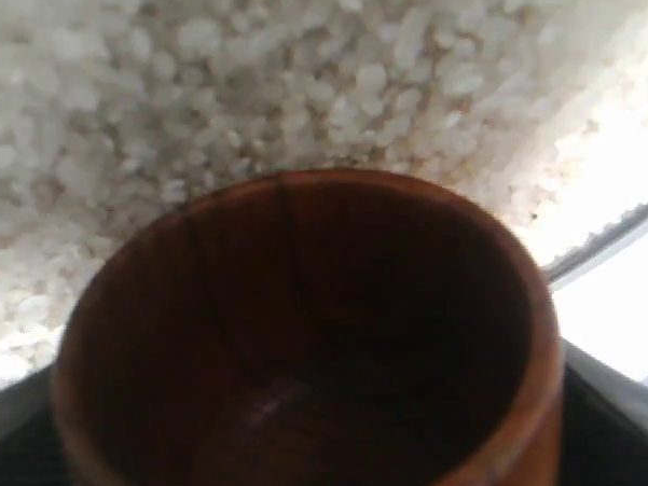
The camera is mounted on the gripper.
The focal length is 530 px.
> Between the spot at (416,47) and the spot at (577,158), what's the distance, in millimeters? Reply in plain English.
The spot at (577,158) lies at a distance from the spot at (416,47) of about 48 mm.
> How long would a straight line from the spot at (388,254) to the spot at (313,221) be, in millimeters? Reply in plain English.
Between the spot at (388,254) and the spot at (313,221), the distance is 16 mm.
> Tell me the distance from the viewpoint to the spot at (388,254). Use millimeters. Reply in plain English.
The camera sees the spot at (388,254) at a depth of 102 mm.
